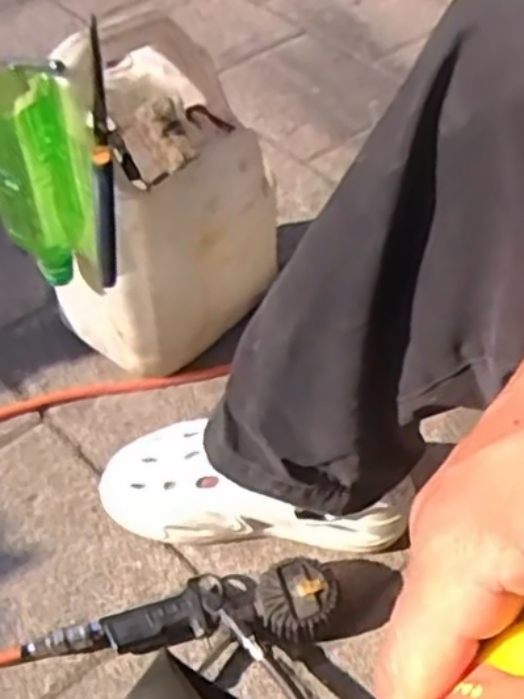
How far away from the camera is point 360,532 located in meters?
0.702

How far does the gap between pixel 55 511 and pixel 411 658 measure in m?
0.601

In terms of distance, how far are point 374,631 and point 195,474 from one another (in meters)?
0.198

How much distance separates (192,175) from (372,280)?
31.1cm

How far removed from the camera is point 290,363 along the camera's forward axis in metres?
0.535

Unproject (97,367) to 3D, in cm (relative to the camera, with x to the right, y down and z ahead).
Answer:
(-17.0, 2.1, 88.6)

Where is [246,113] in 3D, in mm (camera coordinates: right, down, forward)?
(-20, -322, 1208)

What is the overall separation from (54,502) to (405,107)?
1.685 ft

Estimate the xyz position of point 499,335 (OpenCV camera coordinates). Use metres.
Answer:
(0.124, -0.006, 0.434)

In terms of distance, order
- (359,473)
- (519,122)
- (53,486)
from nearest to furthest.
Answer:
1. (519,122)
2. (359,473)
3. (53,486)

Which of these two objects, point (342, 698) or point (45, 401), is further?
point (45, 401)

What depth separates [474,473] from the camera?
0.213 meters

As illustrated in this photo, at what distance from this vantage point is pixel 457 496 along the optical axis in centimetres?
21.1

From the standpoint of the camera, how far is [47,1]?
5.239 ft

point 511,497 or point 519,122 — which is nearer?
point 511,497

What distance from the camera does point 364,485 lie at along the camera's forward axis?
2.035 feet

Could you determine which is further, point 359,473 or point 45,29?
point 45,29

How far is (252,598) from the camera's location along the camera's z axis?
682mm

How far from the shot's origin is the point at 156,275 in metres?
0.771

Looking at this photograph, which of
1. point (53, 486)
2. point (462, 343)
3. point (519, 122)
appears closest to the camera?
point (519, 122)

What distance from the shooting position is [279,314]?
530 mm

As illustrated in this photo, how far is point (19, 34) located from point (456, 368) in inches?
48.57

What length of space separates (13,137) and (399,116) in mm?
361
